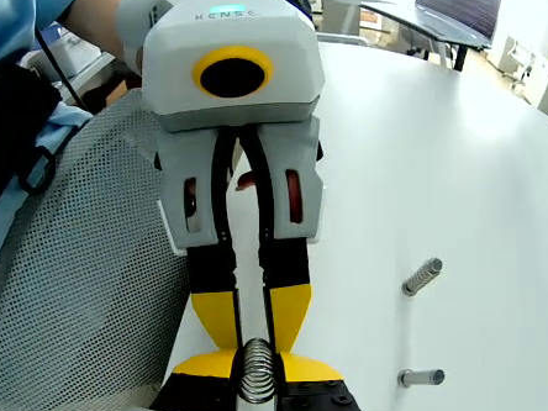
The camera is separated from the spot at pixel (153, 172) by 0.247 meters.
From the spot at pixel (238, 29) to the spot at pixel (89, 235) it is 0.207 meters.
The picture puts the spot at pixel (238, 29) at a depth of 0.066 meters.
Checking the spot at pixel (356, 177) against the spot at pixel (420, 46), the farther from the camera turns out to be the spot at pixel (420, 46).
Looking through the camera, the spot at pixel (89, 235) is about 0.186 meters away.
